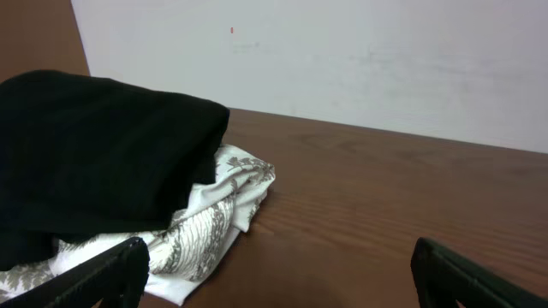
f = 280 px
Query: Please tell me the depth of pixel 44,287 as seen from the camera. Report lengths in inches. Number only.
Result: 2.6
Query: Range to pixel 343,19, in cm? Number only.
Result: 51.4
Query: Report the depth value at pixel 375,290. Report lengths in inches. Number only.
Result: 10.8
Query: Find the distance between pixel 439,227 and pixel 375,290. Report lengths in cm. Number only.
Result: 14.8
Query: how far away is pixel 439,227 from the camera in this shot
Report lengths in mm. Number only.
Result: 359
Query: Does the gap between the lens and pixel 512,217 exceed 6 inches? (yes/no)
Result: Yes.
